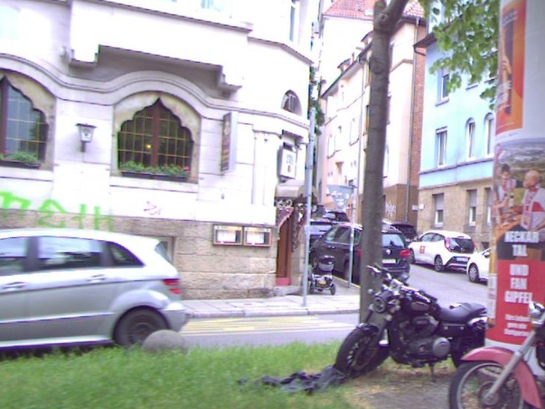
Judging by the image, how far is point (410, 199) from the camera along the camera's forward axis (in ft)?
136

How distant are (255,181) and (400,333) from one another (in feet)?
37.6

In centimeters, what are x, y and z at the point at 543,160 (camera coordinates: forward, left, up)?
(576, -218, 36)

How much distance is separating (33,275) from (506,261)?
20.4 ft

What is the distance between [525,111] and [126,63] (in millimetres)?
13229

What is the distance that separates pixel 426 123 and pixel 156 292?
29.1m

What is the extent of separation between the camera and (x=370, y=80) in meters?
8.63

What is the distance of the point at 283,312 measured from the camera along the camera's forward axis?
15427 millimetres

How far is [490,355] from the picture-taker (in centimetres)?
486

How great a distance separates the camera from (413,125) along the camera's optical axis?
137 feet

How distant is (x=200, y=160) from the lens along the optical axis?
18250 millimetres

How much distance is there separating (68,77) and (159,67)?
6.11 ft

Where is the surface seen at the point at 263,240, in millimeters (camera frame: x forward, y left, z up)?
(18484, 162, -840)

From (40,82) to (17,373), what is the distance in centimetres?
1149

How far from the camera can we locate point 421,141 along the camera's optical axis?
37742 millimetres

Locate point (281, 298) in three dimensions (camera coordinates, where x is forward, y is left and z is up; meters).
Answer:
(17.03, -0.22, -2.04)

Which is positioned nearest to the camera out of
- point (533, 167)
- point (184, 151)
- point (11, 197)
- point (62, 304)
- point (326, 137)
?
point (533, 167)

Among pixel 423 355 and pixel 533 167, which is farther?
pixel 423 355

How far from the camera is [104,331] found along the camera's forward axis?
33.4 feet

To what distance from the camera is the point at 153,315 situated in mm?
10265

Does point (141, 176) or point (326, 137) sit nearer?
point (141, 176)

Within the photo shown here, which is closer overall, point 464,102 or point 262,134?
point 262,134

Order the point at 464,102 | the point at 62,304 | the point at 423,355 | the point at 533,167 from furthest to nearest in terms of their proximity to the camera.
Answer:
the point at 464,102, the point at 62,304, the point at 423,355, the point at 533,167
